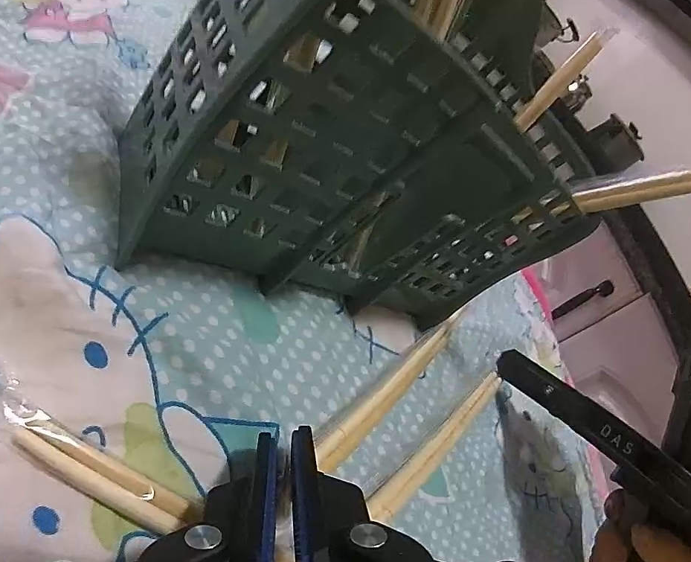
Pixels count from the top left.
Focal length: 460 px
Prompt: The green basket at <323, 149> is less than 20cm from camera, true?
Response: Yes

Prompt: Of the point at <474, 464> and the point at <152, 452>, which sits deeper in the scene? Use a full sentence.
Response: Between the point at <474, 464> and the point at <152, 452>, the greater distance from the camera belongs to the point at <474, 464>.

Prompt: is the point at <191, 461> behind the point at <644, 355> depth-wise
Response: No

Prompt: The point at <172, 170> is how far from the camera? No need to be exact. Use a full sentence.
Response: The camera sees the point at <172, 170> at a depth of 11cm.

